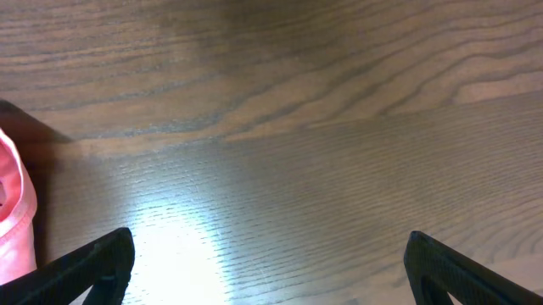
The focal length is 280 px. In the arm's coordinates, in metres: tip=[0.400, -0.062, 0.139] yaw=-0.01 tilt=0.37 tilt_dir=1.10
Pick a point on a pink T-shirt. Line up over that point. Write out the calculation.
Pink T-shirt: at (18, 193)
Spot straight below the gripper: (240, 174)
Gap right in the picture ≈ -0.166 m
Gap up in the picture ≈ -0.009 m
Picture right, in the arm's axes = (cos(yaw), sin(yaw)) = (cos(-0.01), sin(-0.01)) = (1.000, -0.010)
Picture up, in the arm's axes = (-sin(yaw), cos(yaw)) = (0.010, 1.000)
Move = gap right × picture right + gap up × picture up = -0.166 × (1.000, -0.010) + (-0.009) × (0.010, 1.000) = (-0.166, -0.007) m
Target = tip + move = (0.400, -0.062) + (-0.166, -0.007) = (0.234, -0.069) m
Length of the move = √((-0.166)² + (-0.007)²) = 0.166 m
Already lined up (within 0.02 m)? 0.166 ≥ 0.02, so no
